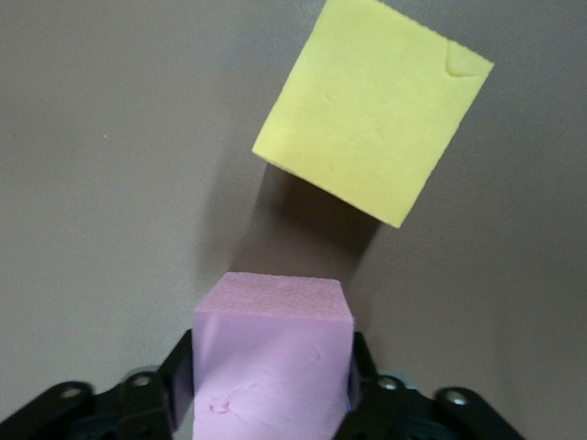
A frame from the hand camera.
Prompt: What's the depth of the yellow block at [372, 115] in this frame? Use inches. Number only.
Response: 4.7

Prompt: What's the depth of the pink block at [270, 357] in this frame? Use inches. Number only.
Response: 5.2

Prompt: Tell me which of the spot at [312, 153] and the spot at [145, 165] sits nearer to the lens.
Response: spot at [312, 153]

